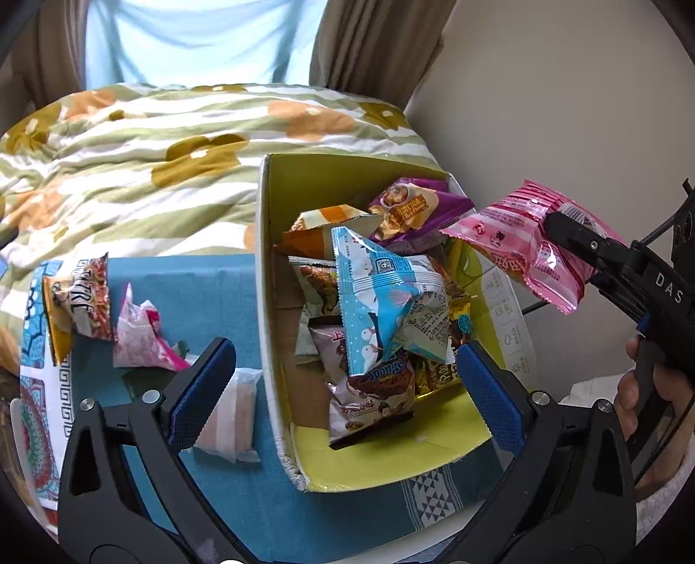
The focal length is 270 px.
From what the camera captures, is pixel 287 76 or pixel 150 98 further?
pixel 287 76

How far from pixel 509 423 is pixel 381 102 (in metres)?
1.41

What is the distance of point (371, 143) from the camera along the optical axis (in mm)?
907

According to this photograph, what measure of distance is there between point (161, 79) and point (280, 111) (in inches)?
29.39

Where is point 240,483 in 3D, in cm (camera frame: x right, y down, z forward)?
(-11.6, 23.5, 20.0)

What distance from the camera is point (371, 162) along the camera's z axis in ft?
1.03

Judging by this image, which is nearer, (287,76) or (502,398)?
(502,398)

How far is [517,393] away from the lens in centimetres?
7.2

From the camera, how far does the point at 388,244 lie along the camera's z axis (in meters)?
0.30

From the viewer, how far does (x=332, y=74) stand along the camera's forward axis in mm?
1005

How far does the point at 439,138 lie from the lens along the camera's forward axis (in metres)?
1.07

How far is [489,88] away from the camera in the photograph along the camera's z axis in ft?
2.44

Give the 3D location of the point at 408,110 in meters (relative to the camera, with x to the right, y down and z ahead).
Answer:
(0.334, -0.857, 1.272)

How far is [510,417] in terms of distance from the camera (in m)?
0.07

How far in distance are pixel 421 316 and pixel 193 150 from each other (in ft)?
2.60

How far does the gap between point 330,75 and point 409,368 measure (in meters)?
1.25

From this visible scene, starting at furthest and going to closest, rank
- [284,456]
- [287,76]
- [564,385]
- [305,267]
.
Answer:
[287,76] → [564,385] → [305,267] → [284,456]

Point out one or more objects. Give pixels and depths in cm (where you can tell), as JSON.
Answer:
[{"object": "blue tablecloth", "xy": [203, 286], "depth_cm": 31.0}, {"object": "snack-filled cardboard box", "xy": [278, 347]}, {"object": "pink packet", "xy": [527, 247]}]
